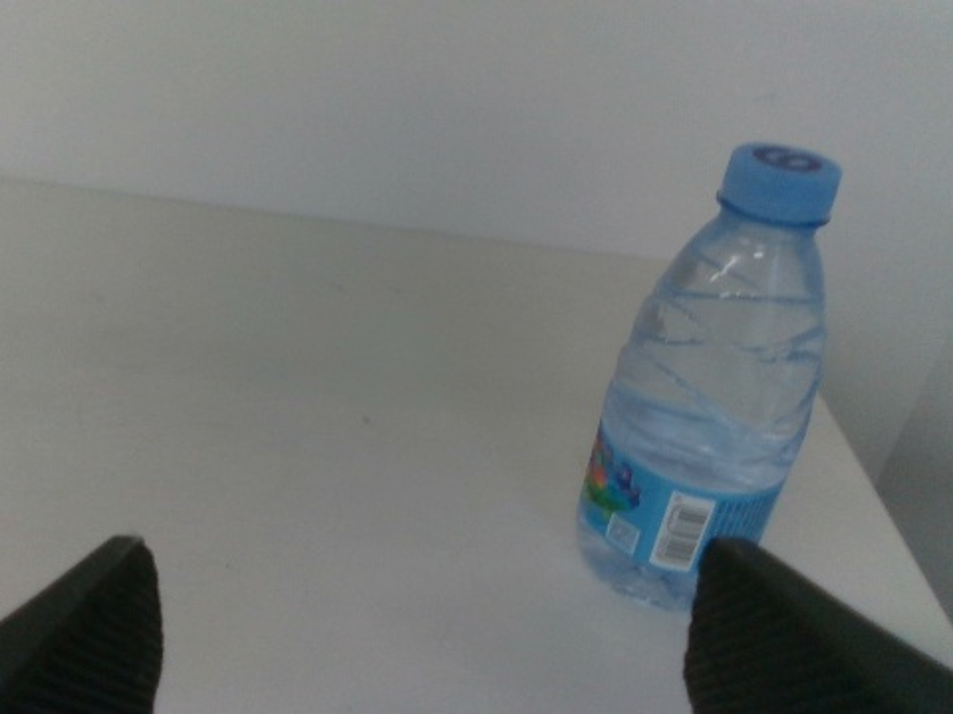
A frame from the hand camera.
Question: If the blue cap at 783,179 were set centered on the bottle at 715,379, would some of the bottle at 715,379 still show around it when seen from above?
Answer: Yes.

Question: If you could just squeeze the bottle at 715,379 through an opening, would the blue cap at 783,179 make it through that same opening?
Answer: Yes.

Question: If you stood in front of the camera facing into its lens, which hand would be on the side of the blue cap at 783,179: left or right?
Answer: Left.

